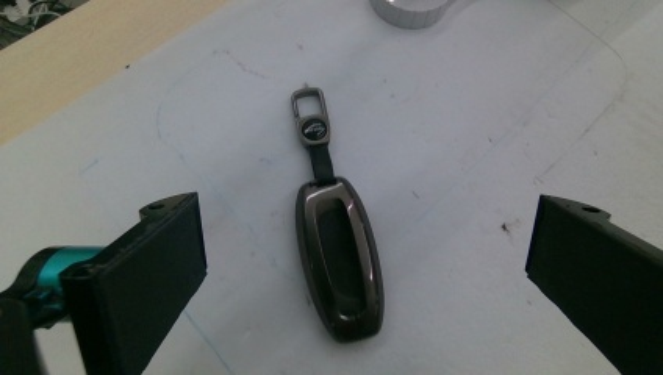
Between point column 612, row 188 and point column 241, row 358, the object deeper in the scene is point column 612, row 188.
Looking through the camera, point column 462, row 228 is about 20 centimetres away.
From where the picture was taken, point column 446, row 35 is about 25 centimetres away.
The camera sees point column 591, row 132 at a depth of 23 centimetres.
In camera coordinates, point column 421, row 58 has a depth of 24 centimetres.
